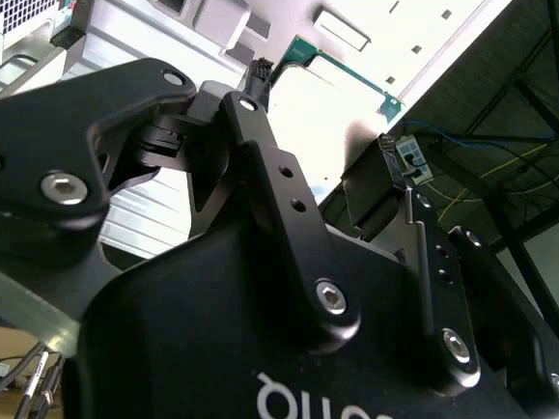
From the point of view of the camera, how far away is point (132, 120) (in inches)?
3.52

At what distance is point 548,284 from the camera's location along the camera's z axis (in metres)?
1.214

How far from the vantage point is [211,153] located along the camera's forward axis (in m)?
0.114

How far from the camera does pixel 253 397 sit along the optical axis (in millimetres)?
58

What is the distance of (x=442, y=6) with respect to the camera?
356 mm

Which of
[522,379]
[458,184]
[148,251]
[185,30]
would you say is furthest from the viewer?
[458,184]

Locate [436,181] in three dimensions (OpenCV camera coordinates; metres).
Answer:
(0.631, -0.115, 1.521)

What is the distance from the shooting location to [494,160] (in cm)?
144.5

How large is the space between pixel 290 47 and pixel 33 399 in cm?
68.1

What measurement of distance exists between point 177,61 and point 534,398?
0.408m

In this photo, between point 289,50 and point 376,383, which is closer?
point 376,383

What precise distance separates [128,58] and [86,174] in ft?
1.272

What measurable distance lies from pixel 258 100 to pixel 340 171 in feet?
0.189

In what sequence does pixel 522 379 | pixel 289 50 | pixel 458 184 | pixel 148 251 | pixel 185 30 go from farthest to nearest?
pixel 458 184 → pixel 148 251 → pixel 185 30 → pixel 289 50 → pixel 522 379

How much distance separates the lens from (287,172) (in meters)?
0.094

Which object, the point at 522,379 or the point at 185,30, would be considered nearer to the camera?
the point at 522,379

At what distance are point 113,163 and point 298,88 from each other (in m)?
0.075

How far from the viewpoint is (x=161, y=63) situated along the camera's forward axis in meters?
0.109

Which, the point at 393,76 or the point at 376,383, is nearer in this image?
the point at 376,383

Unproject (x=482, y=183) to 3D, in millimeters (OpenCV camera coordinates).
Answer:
(809, -102, 1505)

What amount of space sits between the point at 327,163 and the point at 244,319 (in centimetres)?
10.9

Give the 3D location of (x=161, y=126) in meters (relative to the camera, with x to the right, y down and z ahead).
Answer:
(-0.033, -0.023, 0.106)

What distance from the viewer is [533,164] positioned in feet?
4.755
